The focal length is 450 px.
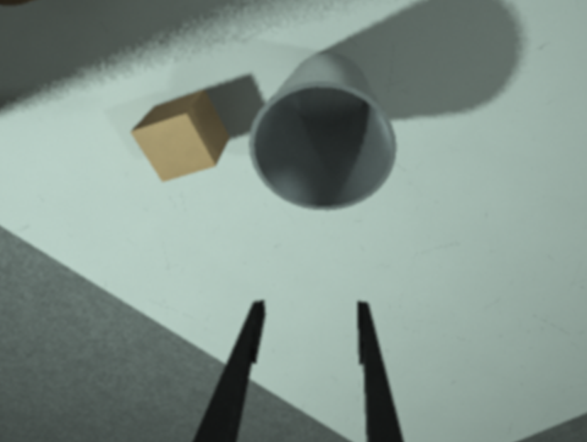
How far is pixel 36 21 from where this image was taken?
0.316 meters

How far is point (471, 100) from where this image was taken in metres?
0.315

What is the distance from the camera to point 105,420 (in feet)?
6.479

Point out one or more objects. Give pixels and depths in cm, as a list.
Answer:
- cup (323,136): 32.8 cm
- block (181,136): 31.2 cm

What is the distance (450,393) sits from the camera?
54.3 centimetres

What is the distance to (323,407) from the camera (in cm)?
58.0

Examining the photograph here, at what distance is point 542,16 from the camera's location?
0.271m

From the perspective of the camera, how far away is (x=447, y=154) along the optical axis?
0.346 meters

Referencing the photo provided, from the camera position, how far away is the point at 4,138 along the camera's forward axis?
382 millimetres
